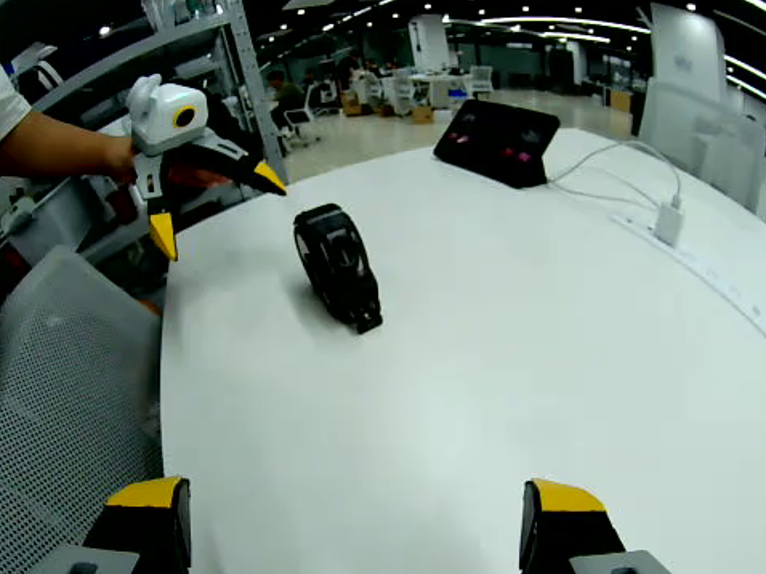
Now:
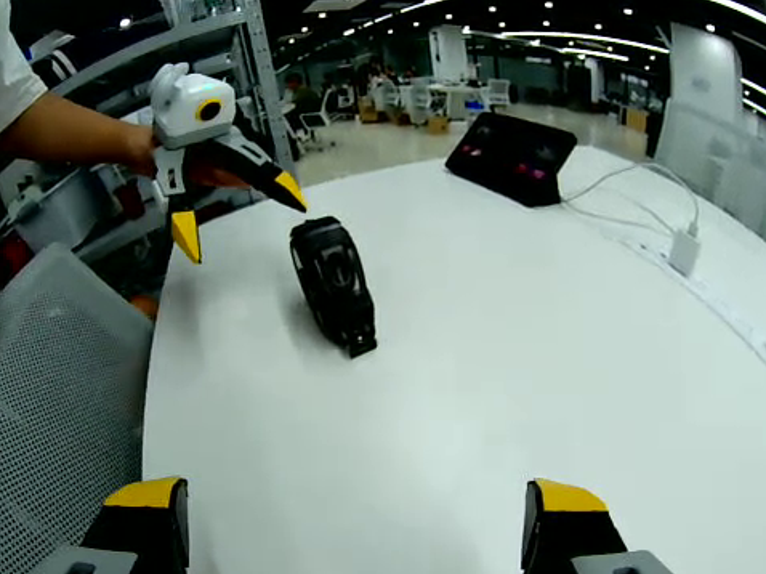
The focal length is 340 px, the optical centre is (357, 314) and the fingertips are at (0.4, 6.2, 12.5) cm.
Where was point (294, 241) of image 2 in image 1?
[297, 228]
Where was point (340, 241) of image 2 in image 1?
[343, 225]
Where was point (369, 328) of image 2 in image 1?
[375, 304]
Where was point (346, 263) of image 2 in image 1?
[350, 245]
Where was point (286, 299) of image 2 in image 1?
[291, 283]
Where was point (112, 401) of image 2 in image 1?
[125, 397]
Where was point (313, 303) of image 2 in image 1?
[318, 286]
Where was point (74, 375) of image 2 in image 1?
[85, 373]
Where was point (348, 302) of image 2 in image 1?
[353, 282]
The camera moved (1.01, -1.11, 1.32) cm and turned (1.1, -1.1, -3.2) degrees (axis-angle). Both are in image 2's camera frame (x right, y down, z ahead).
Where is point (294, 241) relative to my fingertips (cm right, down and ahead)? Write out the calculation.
Match in image 1: (297, 228)
Lens distortion: small
Corrected for the turn = (297, 228) rotated by (-1.1, 1.1, 3.2) degrees = (309, 232)
Disparity in x = 309 - 294 = 15 px
Pixels from centre = 309 - 357 = -48 px
Depth = (focal length × move right - pixels from centre × move ahead) / disparity = (340 × 1.01 - (-48) × 1.32) / 15 = (343.4 - (-63.36)) / 15 = 406.76 / 15 = 27.1 cm
Right of the camera ≈ -5.2 cm
Down from the camera ≈ -6.0 cm
Offset = (right, down, depth) - fingertips = (-5.2, -6.0, 27.1) - (0.4, 6.2, 12.5) = (-5.6, -12.2, 14.6) cm
Is that point where the fingertips would close? no
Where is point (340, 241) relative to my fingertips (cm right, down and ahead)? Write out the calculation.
Match in image 1: (343, 225)
Lens distortion: small
Corrected for the turn = (343, 225) rotated by (-1.1, 1.1, 3.2) degrees = (354, 232)
Disparity in x = 354 - 340 = 14 px
Pixels from centre = 354 - 357 = -3 px
Depth = (focal length × move right - pixels from centre × move ahead) / disparity = (340 × 1.01 - (-3) × 1.32) / 14 = (343.4 - (-3.96)) / 14 = 347.36 / 14 = 24.8 cm
Right of the camera = (x - centre x) × depth / focal length = (340 - 357) × 24.8 / 340 = -1.2 cm
Down from the camera = (y - centre y) × depth / focal length = (241 - 314) × 24.8 / 340 = -5.3 cm
Offset = (right, down, depth) - fingertips = (-1.2, -5.3, 24.8) - (0.4, 6.2, 12.5) = (-1.6, -11.5, 12.3) cm
Is that point where the fingertips would close? no
